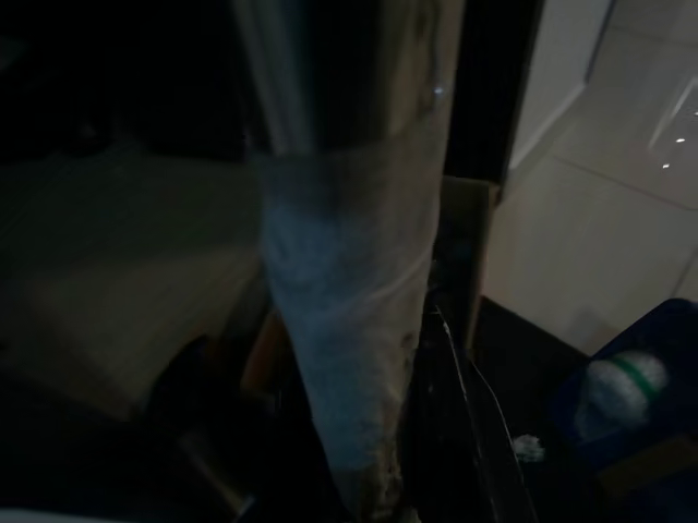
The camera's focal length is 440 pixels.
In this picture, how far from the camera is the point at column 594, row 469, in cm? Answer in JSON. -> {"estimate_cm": 56.9}
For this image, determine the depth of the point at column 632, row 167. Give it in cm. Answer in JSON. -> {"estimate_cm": 86.4}
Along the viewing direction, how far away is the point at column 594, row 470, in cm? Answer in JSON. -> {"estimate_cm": 56.9}
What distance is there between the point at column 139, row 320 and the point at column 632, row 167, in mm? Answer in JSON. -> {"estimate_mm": 1003}
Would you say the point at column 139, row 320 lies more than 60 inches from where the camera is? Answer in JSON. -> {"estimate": false}
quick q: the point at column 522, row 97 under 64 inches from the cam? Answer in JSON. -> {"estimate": true}
